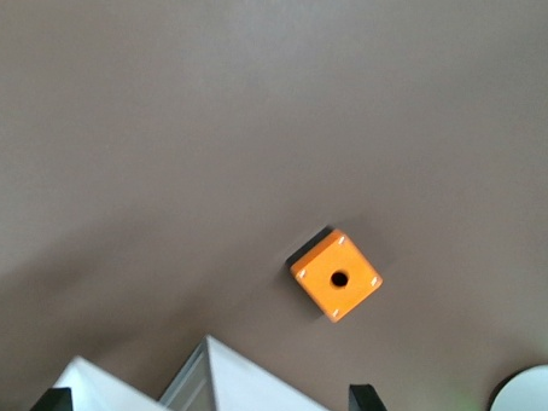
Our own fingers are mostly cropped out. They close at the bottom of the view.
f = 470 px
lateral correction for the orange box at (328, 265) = Right
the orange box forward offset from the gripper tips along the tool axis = 14.4 inches
